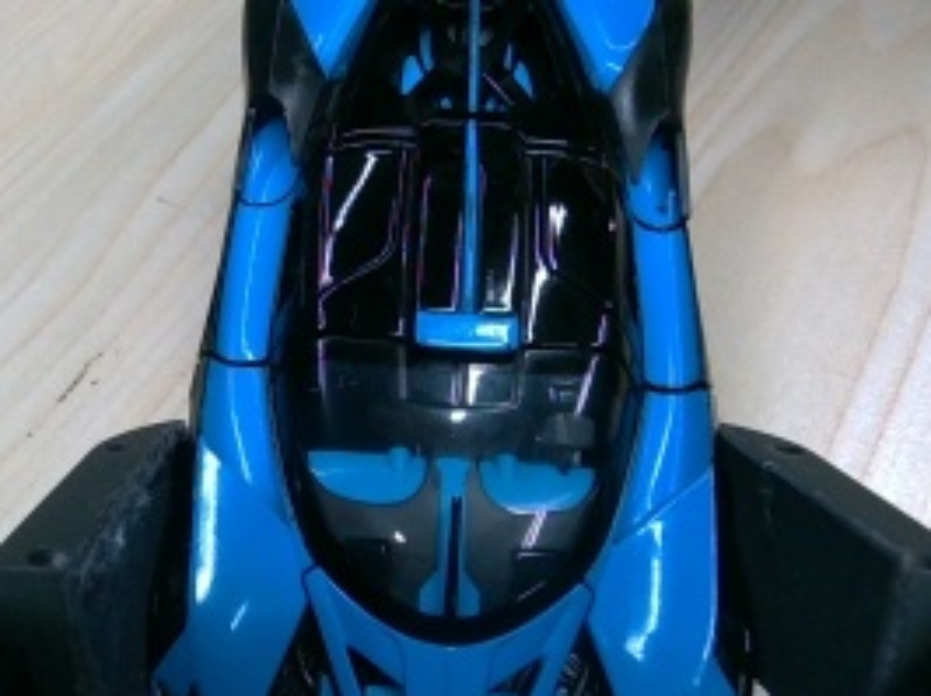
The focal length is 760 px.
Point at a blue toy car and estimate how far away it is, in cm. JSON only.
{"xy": [449, 645], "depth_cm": 7.3}
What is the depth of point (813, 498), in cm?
7.0
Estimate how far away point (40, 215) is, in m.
0.171
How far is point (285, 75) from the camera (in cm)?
8.7
